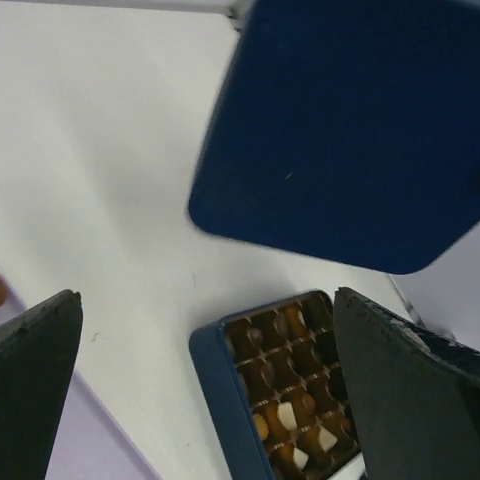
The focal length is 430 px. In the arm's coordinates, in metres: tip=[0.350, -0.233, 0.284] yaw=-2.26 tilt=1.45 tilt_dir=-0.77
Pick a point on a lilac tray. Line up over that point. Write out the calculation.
Lilac tray: pixel (94, 454)
Spot straight below the gripper: (25, 412)
Gap right in the image: about 0.062 m
Gap up in the image: about -0.028 m
Image right, in the arm's axes = (cos(yaw), sin(yaw)) = (cos(-2.26), sin(-2.26)) = (-0.636, -0.772)
Image up, in the arm's axes = (-sin(yaw), cos(yaw)) = (0.772, -0.636)
Move = gap right * image right + gap up * image up = 0.062 * (-0.636, -0.772) + (-0.028) * (0.772, -0.636) = (-0.061, -0.030) m
New position = tip + move = (0.350, -0.233) + (-0.061, -0.030) = (0.289, -0.263) m
Length of the move = sqrt((-0.061)^2 + (-0.030)^2) = 0.068 m
Lined up before the move (within 0.02 m)? 0.068 >= 0.02, so no
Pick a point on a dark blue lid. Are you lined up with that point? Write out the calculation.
Dark blue lid: pixel (394, 99)
Spot straight below the gripper: (25, 412)
Gap right in the image: about 0.082 m
Gap up in the image: about 0.106 m
Image right, in the arm's axes = (cos(yaw), sin(yaw)) = (cos(-2.26), sin(-2.26)) = (-0.636, -0.772)
Image up, in the arm's axes = (-sin(yaw), cos(yaw)) = (0.772, -0.636)
Move = gap right * image right + gap up * image up = 0.082 * (-0.636, -0.772) + 0.106 * (0.772, -0.636) = (0.030, -0.131) m
New position = tip + move = (0.350, -0.233) + (0.030, -0.131) = (0.380, -0.364) m
Length of the move = sqrt(0.030^2 + (-0.131)^2) = 0.134 m
Lined up (within 0.02 m)? 0.134 >= 0.02, so no
